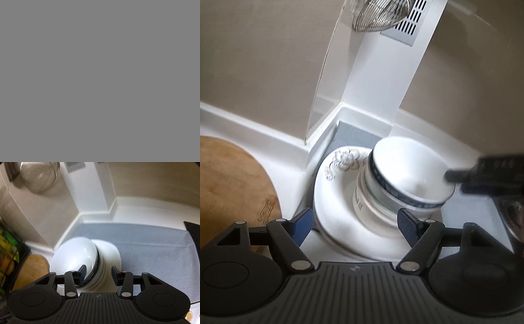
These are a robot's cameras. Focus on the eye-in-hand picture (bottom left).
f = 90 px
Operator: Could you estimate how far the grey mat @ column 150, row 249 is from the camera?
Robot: 28.5 centimetres
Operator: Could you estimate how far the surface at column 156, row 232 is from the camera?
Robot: 31.2 centimetres
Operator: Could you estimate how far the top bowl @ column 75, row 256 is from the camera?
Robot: 17.5 centimetres
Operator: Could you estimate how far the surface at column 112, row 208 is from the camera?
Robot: 41.7 centimetres
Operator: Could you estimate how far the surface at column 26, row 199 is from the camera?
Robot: 19.0 centimetres
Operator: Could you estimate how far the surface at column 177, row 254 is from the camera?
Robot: 23.6 centimetres
